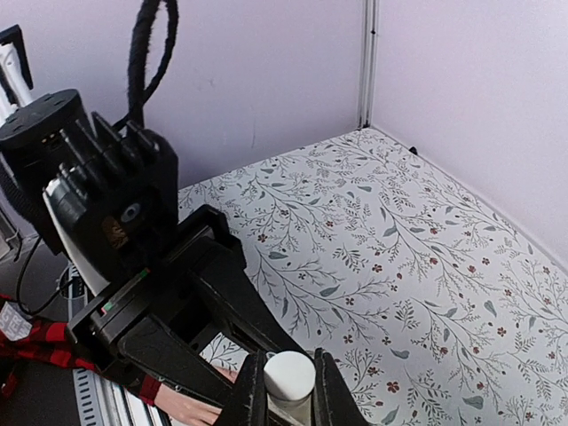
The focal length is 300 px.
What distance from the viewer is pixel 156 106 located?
0.595 m

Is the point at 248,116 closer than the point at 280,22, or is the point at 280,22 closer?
the point at 280,22

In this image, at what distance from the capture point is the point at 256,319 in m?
0.118

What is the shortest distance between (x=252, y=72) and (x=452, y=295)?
0.616 metres

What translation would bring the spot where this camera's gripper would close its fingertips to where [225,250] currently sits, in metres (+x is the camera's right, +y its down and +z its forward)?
(-0.028, -0.035, 0.040)

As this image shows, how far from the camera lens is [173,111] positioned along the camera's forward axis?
24.37 inches

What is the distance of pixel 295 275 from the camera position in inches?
18.76

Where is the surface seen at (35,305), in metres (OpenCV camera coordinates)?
(-0.484, 0.183, 0.427)

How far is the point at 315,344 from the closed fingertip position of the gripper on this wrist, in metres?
0.323

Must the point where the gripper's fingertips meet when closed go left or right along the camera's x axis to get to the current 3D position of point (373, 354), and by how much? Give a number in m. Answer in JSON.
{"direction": "right", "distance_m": 0.118}

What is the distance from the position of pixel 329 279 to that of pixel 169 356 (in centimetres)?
38.7

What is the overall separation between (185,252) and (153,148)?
0.076 meters

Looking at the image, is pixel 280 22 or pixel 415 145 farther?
pixel 415 145

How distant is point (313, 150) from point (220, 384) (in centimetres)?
69.3

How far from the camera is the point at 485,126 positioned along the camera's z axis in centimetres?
53.0

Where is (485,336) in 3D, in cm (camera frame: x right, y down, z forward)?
(30.2, 18.9, 35.9)

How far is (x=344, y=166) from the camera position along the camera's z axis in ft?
2.277

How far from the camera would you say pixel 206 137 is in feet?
2.286

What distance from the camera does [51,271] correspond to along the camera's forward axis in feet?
1.610

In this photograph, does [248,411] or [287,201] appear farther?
[287,201]

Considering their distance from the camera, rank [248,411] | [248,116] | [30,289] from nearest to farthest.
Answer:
[248,411], [30,289], [248,116]

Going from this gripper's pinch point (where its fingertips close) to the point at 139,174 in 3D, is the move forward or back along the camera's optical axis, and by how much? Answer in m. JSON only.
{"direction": "back", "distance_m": 0.027}

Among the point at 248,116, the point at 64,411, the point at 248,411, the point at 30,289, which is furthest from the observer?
the point at 248,116

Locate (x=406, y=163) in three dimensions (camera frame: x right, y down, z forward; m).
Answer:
(0.298, -0.116, 0.694)

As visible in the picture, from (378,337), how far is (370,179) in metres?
0.368

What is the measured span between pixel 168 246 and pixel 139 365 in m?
0.057

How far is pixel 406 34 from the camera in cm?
61.4
